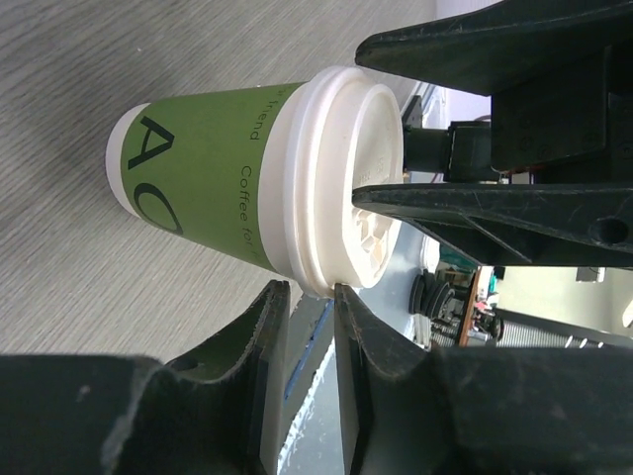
**Question:** Need the left-right offset of the cup at 203,162 wrt the fingertips. Give it in inches.
**Answer:** 1.4 inches to the left

**Question:** How far off is the cup at 203,162 from whoever took this picture? Give it in inches.
**Answer:** approximately 5.4 inches

